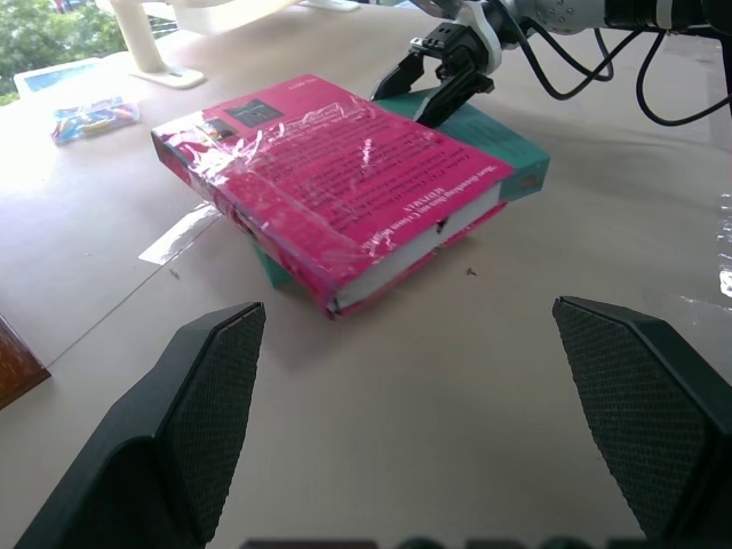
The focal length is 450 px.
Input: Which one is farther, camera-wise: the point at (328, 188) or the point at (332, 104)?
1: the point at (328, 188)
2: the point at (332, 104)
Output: 2
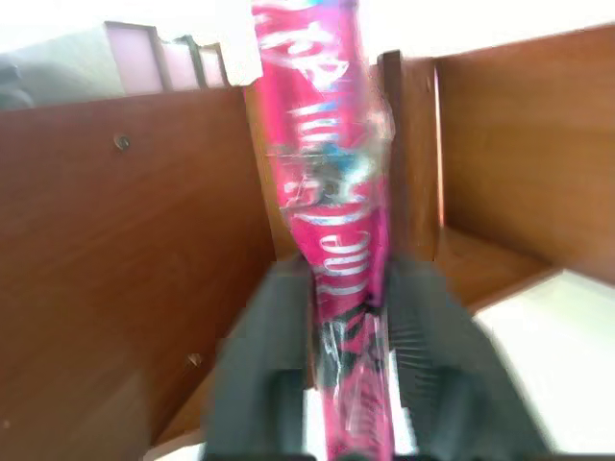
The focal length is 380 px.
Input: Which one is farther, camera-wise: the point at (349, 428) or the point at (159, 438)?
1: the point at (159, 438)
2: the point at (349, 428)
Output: 1
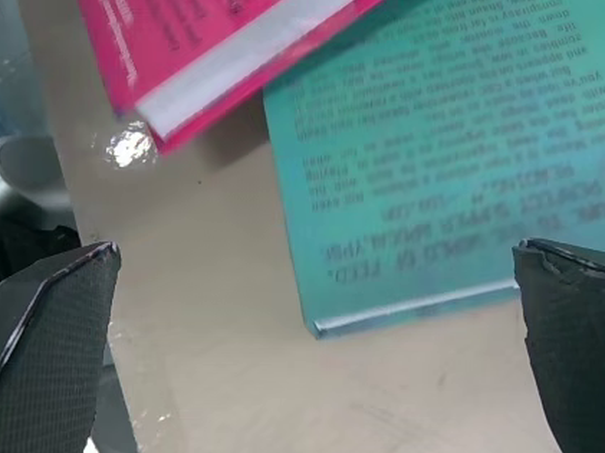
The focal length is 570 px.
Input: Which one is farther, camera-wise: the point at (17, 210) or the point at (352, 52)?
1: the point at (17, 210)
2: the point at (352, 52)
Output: 1
